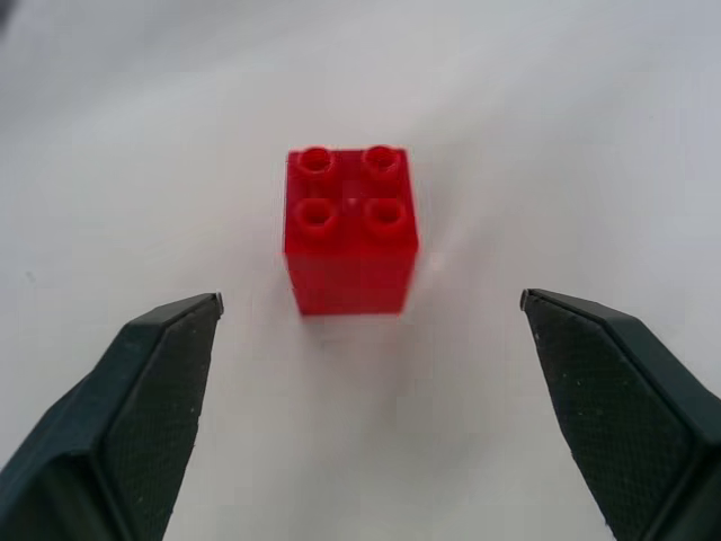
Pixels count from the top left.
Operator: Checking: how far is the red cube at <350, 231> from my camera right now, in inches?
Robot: 4.4 in.
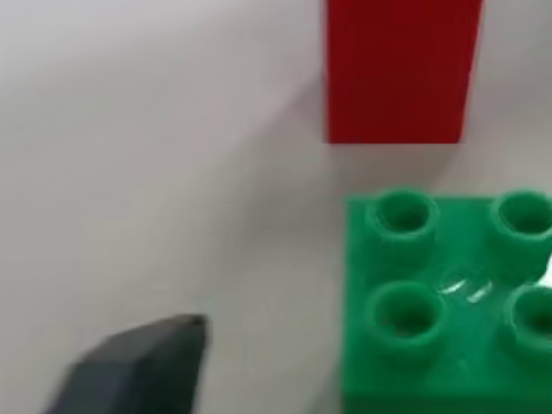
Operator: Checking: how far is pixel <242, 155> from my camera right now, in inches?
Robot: 6.6 in.
